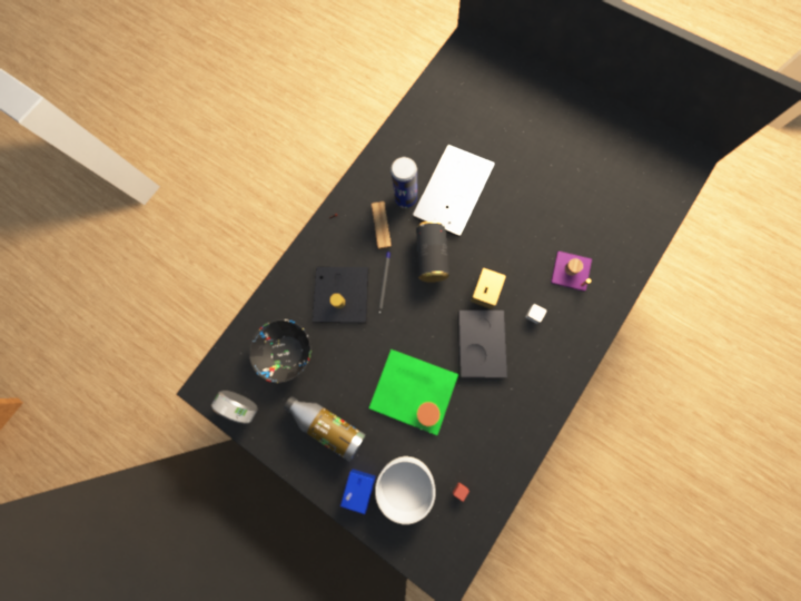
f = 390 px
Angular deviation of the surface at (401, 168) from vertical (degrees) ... 90°
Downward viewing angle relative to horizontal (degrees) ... 77°
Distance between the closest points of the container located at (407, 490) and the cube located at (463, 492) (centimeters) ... 4 centimetres
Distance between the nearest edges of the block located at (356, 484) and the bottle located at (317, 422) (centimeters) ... 2 centimetres
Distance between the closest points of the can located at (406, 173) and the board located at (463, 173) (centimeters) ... 1 centimetre
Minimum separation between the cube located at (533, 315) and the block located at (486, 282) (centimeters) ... 7 centimetres
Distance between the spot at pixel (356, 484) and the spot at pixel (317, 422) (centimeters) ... 15 centimetres
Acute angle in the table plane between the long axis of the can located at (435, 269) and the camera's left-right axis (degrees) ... 87°
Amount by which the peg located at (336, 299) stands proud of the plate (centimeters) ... 3 centimetres
